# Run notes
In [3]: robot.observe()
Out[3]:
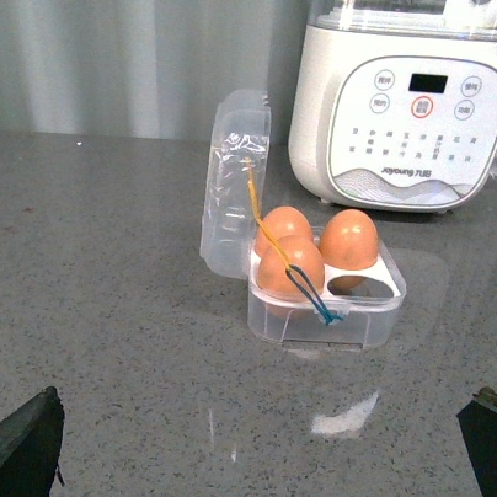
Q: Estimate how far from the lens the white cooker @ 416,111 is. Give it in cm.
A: 43.0
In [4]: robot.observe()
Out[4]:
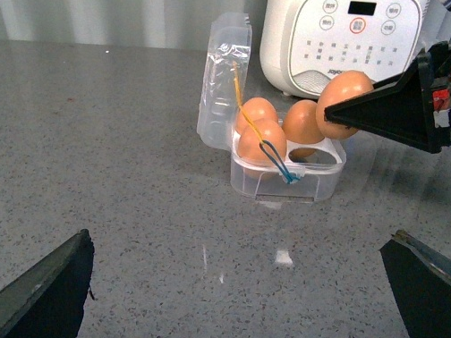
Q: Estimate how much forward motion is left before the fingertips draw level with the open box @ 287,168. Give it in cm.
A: 17.9
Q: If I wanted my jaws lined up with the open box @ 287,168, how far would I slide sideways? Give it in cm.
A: 5.9 right
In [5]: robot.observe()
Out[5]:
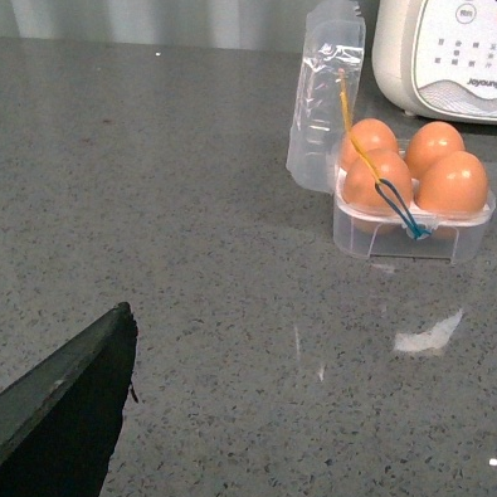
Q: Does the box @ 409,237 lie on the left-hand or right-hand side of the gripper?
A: right
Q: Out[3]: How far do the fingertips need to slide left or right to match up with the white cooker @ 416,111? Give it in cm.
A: 16.6 right
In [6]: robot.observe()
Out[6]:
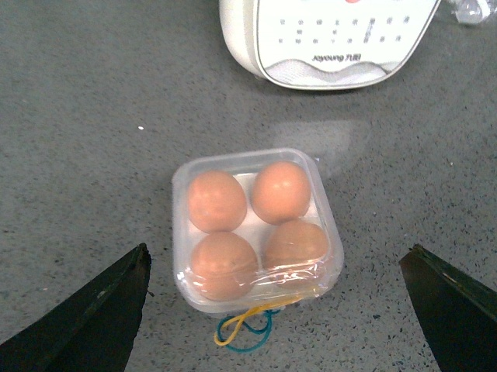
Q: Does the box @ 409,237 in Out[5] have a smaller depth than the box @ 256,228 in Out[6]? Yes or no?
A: No
